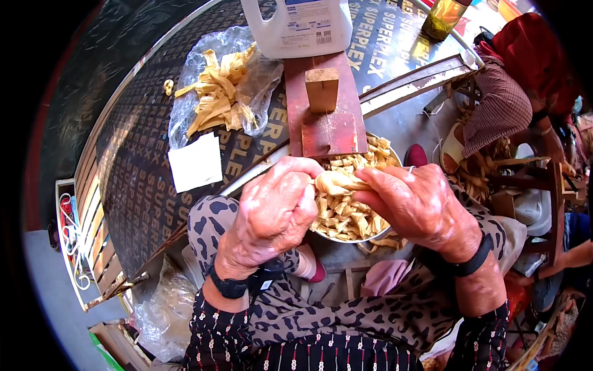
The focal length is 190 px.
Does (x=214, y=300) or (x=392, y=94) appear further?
(x=392, y=94)

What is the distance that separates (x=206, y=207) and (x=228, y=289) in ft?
0.402

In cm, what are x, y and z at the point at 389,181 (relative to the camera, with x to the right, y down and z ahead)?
(5.8, -1.4, 13.9)

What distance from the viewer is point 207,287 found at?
211 mm

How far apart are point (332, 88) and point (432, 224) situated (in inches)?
7.40

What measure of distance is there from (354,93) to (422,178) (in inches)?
8.32

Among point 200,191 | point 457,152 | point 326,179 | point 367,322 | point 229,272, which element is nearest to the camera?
point 326,179

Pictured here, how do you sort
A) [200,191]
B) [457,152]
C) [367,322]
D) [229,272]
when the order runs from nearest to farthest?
1. [229,272]
2. [367,322]
3. [200,191]
4. [457,152]

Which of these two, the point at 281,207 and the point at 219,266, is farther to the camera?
the point at 219,266

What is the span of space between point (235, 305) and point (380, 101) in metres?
0.405

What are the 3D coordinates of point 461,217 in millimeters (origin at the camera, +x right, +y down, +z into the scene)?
(145, 18, 146)

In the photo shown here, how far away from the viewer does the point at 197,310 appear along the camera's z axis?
21.8cm

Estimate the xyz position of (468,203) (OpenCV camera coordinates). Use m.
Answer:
(0.306, 0.008, 0.285)

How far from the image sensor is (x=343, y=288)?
0.698 m

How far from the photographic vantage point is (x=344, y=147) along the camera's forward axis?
0.269m

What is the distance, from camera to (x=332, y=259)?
68.9 centimetres

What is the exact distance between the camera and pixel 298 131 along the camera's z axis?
283 millimetres

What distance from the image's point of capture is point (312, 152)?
273mm

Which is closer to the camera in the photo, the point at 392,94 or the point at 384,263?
the point at 392,94

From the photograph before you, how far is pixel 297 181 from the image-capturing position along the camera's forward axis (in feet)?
0.493

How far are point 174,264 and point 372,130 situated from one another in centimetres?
112.5

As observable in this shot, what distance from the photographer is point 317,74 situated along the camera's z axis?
0.611 feet

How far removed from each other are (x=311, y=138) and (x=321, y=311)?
0.304 meters
